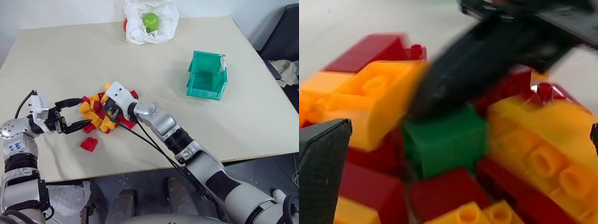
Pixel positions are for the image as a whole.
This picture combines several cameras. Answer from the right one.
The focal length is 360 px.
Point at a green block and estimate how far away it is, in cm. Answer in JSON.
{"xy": [448, 143], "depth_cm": 16.8}
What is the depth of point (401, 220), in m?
0.165
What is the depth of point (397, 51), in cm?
21.9
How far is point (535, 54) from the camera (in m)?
0.176
